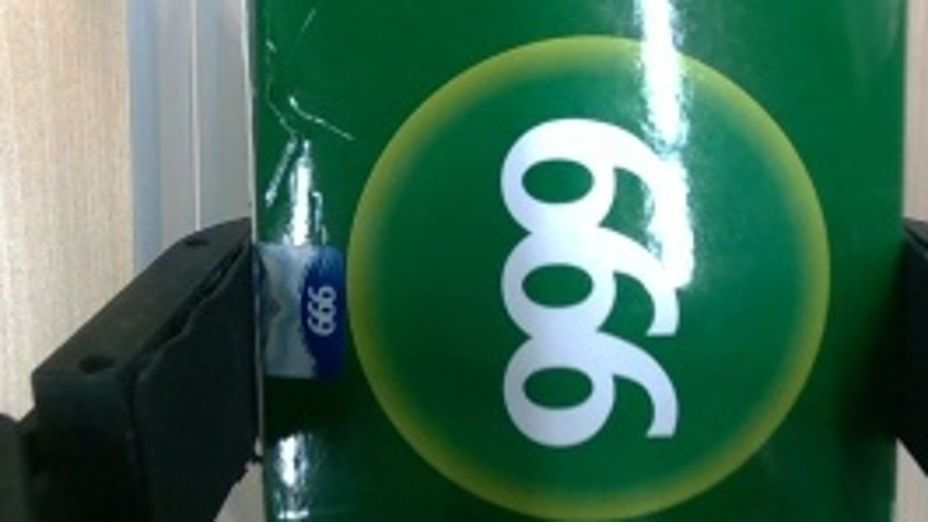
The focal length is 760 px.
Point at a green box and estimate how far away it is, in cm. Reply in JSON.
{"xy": [579, 78], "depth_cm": 7.9}
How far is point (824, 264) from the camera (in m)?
0.082
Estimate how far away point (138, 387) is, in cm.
6.4
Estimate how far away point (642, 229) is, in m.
0.081
